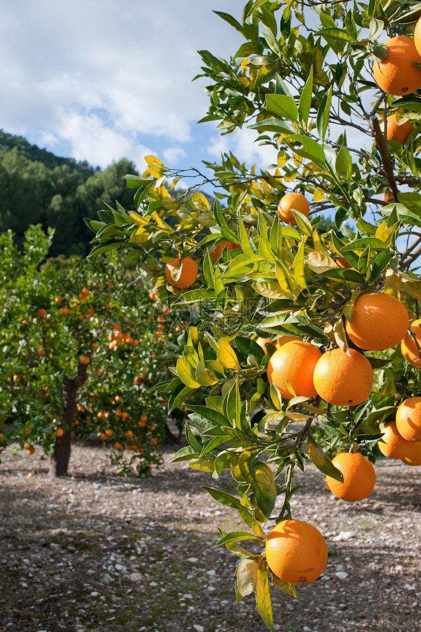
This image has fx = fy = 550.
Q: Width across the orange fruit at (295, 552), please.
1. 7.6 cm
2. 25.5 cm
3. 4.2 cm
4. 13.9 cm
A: 1
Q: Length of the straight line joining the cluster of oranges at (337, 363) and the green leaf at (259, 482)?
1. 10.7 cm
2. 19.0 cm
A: 2
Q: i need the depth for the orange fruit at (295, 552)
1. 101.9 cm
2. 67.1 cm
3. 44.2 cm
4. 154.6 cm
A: 2
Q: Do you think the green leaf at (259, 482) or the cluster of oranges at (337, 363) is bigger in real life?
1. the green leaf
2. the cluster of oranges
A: 2
